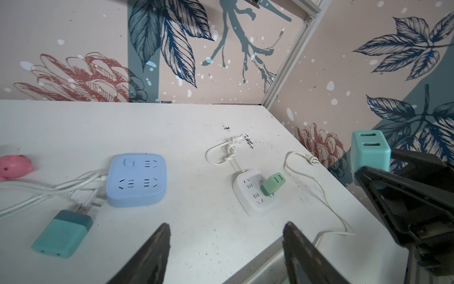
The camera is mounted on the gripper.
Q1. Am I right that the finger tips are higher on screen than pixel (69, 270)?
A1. yes

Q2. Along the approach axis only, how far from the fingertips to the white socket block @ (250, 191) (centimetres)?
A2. around 22.0 cm

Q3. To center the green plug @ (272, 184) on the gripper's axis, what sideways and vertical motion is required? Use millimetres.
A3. right 109 mm, down 158 mm

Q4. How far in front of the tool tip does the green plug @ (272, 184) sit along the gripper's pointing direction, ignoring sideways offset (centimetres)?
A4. around 21.4 cm

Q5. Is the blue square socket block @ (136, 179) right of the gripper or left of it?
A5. left

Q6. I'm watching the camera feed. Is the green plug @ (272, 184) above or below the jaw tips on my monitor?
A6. above

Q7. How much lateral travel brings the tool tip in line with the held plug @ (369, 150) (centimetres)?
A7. right 13.9 cm

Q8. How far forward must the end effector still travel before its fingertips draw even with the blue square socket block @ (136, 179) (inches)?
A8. around 6.7 in

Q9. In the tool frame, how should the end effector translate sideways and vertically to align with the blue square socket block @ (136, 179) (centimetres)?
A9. left 16.1 cm, down 10.6 cm

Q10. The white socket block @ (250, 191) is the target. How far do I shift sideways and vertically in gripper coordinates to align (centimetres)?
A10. right 6.1 cm, down 18.3 cm

